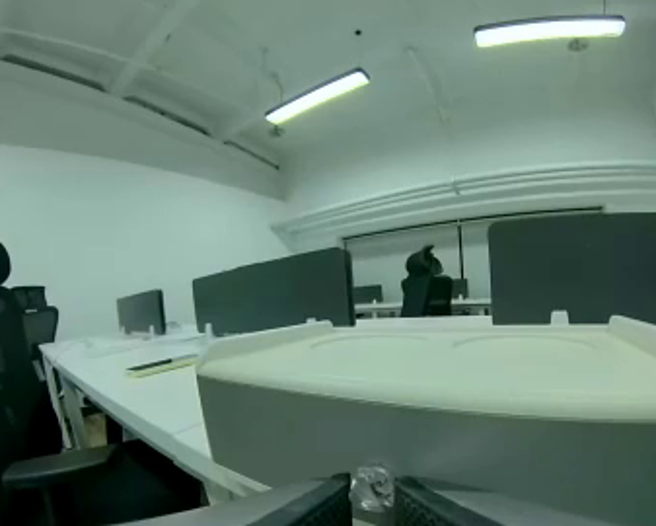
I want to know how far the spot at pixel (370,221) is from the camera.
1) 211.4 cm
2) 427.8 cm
2
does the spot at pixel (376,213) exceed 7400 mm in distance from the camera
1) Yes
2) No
2
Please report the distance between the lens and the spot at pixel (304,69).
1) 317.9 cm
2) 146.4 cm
1
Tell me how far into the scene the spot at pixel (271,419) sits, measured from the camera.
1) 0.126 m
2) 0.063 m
1
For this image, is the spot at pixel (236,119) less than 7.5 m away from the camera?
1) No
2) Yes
2
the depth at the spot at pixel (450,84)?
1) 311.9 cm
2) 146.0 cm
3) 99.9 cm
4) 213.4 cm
1
